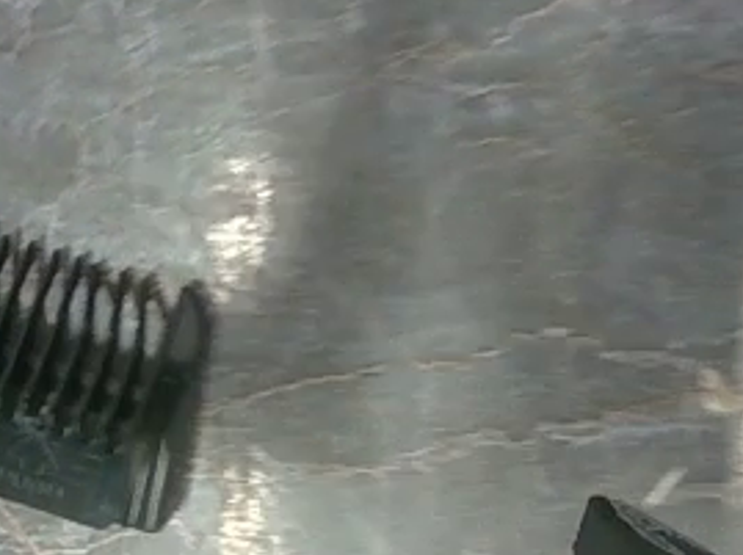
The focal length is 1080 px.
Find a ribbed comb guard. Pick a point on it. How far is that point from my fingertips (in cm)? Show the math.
Where the fingertips would meet: pixel (281, 526), depth ≈ 14.9 cm
Ribbed comb guard: pixel (59, 393), depth ≈ 18.2 cm
Ahead = object depth − fingertip depth = 18.2 − 14.9 = 3.3 cm
Right of the fingertips ≈ -3.8 cm
Down from the fingertips ≈ -1.8 cm
Total distance = √(ahead² + right² + down²) = √(3.3² + (-3.8)² + (-1.8)²) = 5.3 cm
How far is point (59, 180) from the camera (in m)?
0.183
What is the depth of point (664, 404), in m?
0.170
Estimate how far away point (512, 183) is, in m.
0.167
